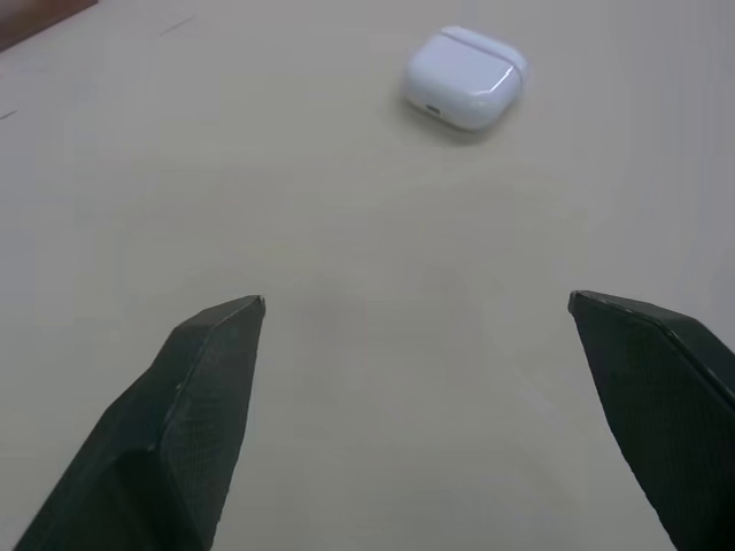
The segment joining the surface at (606, 406) and the surface at (213, 476) has a length of 0.070 meters.
The surface at (162, 367) sits 0.065 meters from the camera.
Of the surface at (219, 315) and the surface at (513, 117), the one with the larger depth is the surface at (513, 117).
Looking through the camera, the surface at (606, 406) is about 0.084 meters away.
